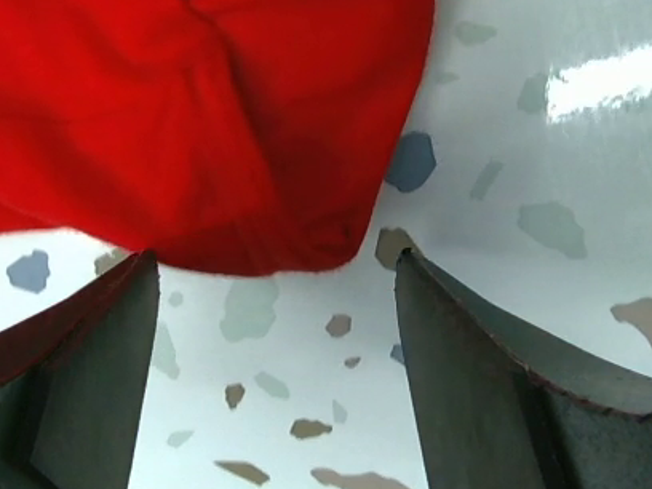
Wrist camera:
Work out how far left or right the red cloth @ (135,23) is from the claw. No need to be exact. 3 cm left to line up with the red cloth @ (135,23).
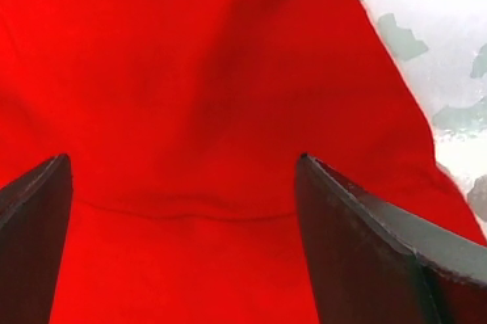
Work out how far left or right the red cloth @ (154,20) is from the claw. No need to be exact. 1 cm left to line up with the red cloth @ (154,20).
